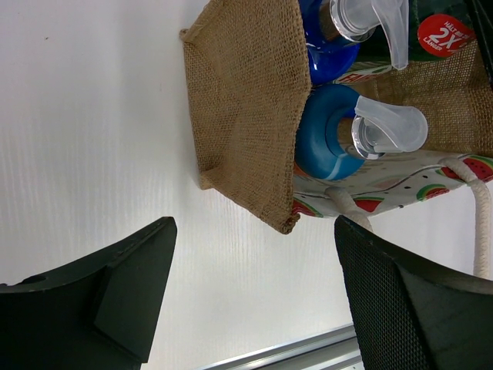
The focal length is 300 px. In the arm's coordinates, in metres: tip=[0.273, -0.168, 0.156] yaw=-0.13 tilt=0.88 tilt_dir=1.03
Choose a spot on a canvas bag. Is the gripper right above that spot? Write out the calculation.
Canvas bag: pixel (249, 85)
Where the gripper would land: (187, 195)
Gap right in the picture ≈ 0.020 m
Gap up in the picture ≈ 0.079 m
Picture right, in the arm's axes = (cos(yaw), sin(yaw)) = (cos(-0.13), sin(-0.13)) = (0.992, -0.130)
Picture up, in the arm's axes = (-sin(yaw), cos(yaw)) = (0.130, 0.992)
Move = gap right × picture right + gap up × picture up = 0.020 × (0.992, -0.130) + 0.079 × (0.130, 0.992) = (0.030, 0.076) m
Target = tip + move = (0.273, -0.168) + (0.030, 0.076) = (0.303, -0.092) m
Distance to move = √(0.030² + 0.076²) = 0.082 m
Lined up (within 0.02 m)? 0.082 ≥ 0.02, so no
